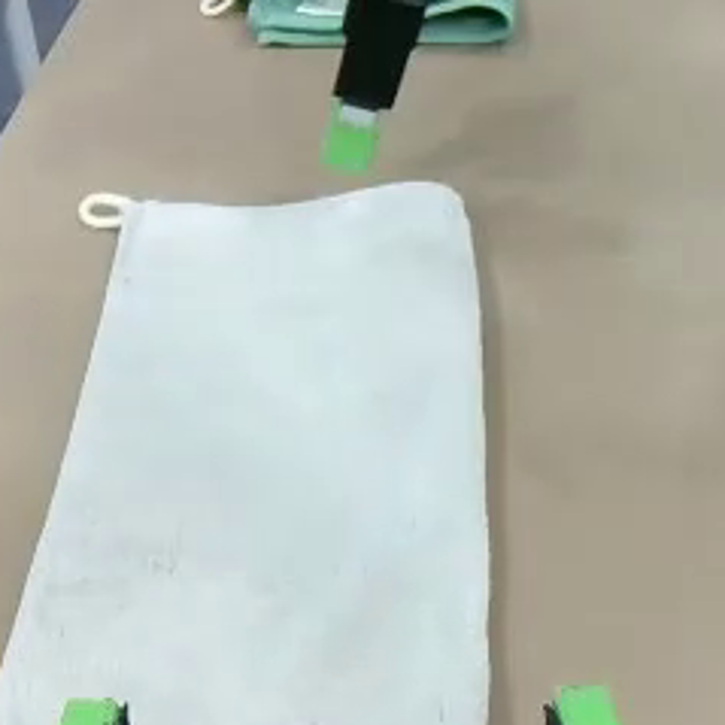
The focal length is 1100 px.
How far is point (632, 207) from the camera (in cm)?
56.2
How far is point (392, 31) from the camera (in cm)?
44.0
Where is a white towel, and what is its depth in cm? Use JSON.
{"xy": [265, 553], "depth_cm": 42.7}
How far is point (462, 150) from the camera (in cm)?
59.8
